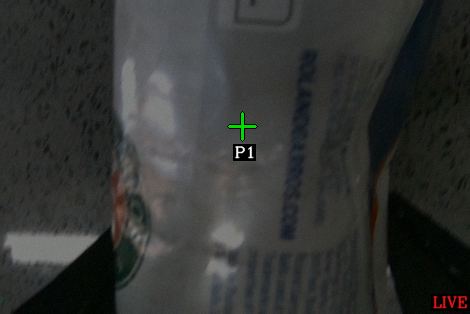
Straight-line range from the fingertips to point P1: 4.4 cm.
